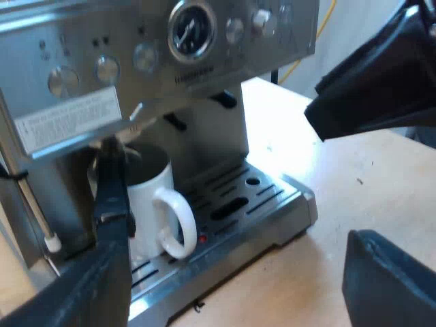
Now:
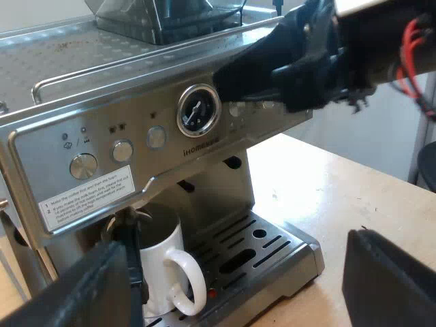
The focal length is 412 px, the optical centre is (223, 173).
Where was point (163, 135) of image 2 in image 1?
[152, 56]
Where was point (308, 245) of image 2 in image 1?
[302, 194]
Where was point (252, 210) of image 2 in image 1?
[246, 160]
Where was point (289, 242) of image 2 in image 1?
[283, 191]
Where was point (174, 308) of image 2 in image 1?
[163, 251]
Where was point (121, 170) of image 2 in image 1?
[106, 92]
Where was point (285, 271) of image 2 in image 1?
[278, 218]
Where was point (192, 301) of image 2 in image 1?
[182, 245]
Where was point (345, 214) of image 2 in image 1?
[341, 167]
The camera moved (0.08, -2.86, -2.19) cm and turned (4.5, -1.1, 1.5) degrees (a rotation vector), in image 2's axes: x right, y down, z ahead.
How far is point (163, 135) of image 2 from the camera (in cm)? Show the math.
Match in image 1: (152, 56)
Lens distortion: small
Corrected for the turn = (152, 56) rotated by (-4.5, 1.1, -1.5) degrees = (159, 92)
Shift in y = 92 - 135 = -43 px
Pixels from centre = 92 - 173 = -81 px
Depth = (focal length · move down - pixels from centre · move ahead) / shift = (412 · (-2.86) - (-81) · (-2.19)) / (-43) = (-1178.32 - 177.39) / (-43) = -1355.71 / (-43) = 31.5 cm
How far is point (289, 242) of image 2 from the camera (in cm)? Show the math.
Match in image 1: (283, 191)
Lens distortion: small
Corrected for the turn = (283, 191) rotated by (-4.5, 1.1, -1.5) degrees = (292, 222)
Shift in y = 222 - 242 = -20 px
Pixels from centre = 222 - 173 = 49 px
Depth = (focal length · move down - pixels from centre · move ahead) / shift = (412 · (-2.86) - 49 · (-2.19)) / (-20) = (-1178.32 - (-107.31)) / (-20) = -1071.01 / (-20) = 53.6 cm
